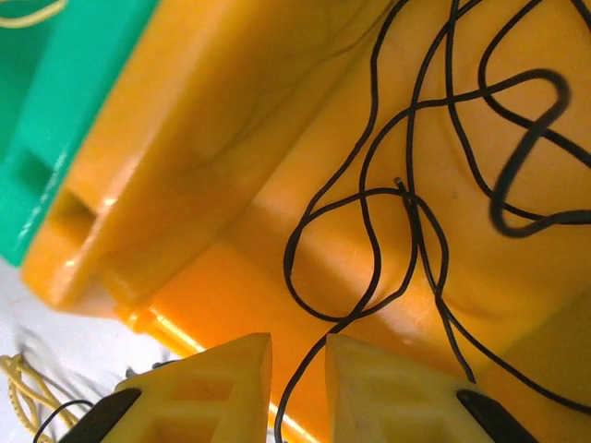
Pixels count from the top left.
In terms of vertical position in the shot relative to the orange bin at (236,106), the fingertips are further down.
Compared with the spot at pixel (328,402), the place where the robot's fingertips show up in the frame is higher.
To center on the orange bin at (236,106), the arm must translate left.
